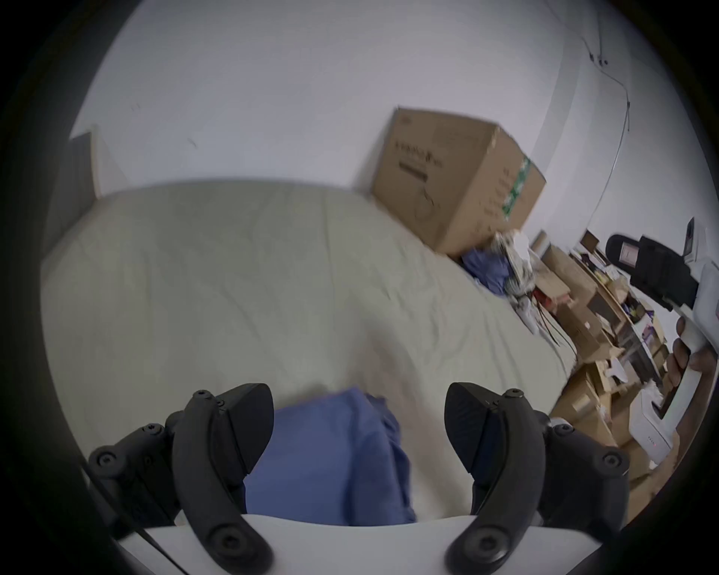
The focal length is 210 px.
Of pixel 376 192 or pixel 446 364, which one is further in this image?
pixel 376 192

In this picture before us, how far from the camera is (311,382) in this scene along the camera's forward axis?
262mm

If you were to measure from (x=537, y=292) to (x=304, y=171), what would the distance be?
126.2 cm

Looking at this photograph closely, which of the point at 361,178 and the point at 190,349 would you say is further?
the point at 361,178

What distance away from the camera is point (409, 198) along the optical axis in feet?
2.71

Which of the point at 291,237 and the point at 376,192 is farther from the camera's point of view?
the point at 376,192

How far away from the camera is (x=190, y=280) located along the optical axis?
1.022 feet

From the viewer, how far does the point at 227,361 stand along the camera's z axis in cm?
24.1

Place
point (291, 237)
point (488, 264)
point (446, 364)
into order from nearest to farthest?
point (446, 364) < point (291, 237) < point (488, 264)

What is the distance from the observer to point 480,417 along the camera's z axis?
0.07 meters

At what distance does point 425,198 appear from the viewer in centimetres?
74.6

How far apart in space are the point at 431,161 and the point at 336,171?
1.627 ft

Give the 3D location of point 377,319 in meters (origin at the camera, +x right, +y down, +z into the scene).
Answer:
(0.032, 0.058, 0.387)

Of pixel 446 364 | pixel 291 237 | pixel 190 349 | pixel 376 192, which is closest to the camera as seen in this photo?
pixel 190 349

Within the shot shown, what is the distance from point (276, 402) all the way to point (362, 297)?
0.840 ft

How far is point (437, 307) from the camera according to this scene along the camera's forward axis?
18.63 inches

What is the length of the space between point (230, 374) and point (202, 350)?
0.06 meters

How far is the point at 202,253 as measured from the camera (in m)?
0.37

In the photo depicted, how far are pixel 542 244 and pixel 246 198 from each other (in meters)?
2.83

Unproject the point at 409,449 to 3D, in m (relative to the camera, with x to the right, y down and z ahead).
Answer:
(0.066, 0.212, 0.222)

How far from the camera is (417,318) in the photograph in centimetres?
42.2

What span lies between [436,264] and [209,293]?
61.5 centimetres

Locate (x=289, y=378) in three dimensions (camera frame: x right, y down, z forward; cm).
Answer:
(-9.4, 12.0, 25.7)
